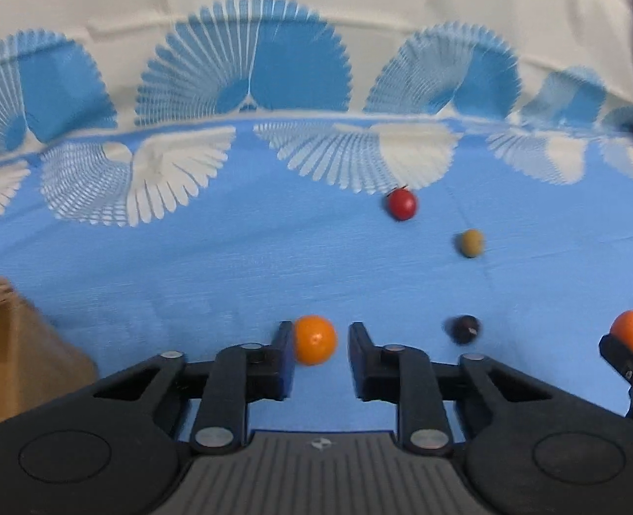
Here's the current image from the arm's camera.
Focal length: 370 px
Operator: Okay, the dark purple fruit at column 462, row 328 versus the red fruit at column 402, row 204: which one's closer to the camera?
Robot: Between the dark purple fruit at column 462, row 328 and the red fruit at column 402, row 204, the one that comes first in depth is the dark purple fruit.
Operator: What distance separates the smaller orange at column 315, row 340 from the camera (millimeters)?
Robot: The distance between the lens and the smaller orange at column 315, row 340 is 243mm.
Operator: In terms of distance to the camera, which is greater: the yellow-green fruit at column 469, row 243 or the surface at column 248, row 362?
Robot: Of the yellow-green fruit at column 469, row 243 and the surface at column 248, row 362, the one sitting further away is the yellow-green fruit at column 469, row 243.
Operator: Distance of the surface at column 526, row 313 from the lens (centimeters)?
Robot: From the viewpoint of this photo, the surface at column 526, row 313 is 32.5cm away.
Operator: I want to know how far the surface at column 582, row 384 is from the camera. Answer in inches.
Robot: Relative to the camera, the surface at column 582, row 384 sits at a depth of 11.1in.
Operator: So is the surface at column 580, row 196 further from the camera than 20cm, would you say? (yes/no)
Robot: yes
